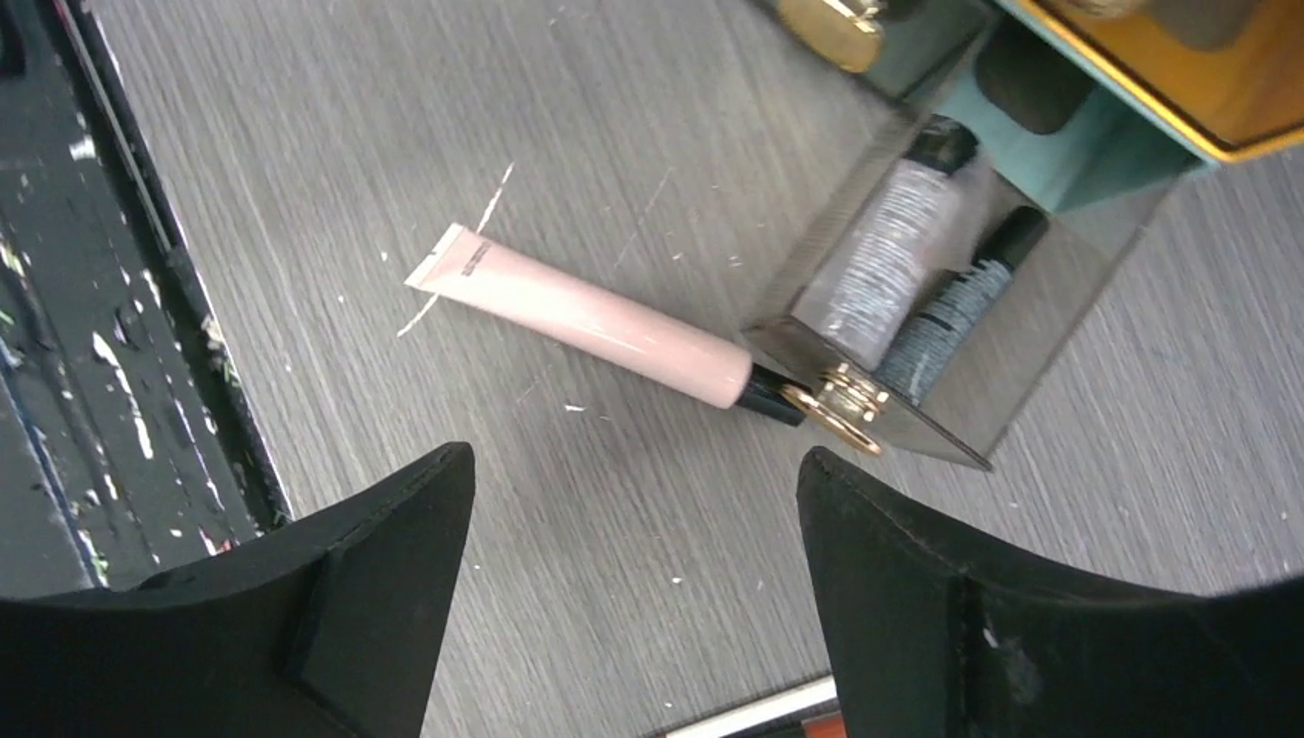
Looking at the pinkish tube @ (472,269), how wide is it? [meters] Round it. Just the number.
0.02

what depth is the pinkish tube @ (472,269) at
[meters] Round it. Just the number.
0.24

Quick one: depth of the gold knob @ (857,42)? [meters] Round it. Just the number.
0.22

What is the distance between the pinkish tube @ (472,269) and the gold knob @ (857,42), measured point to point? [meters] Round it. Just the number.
0.15

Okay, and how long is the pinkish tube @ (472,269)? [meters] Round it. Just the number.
0.13

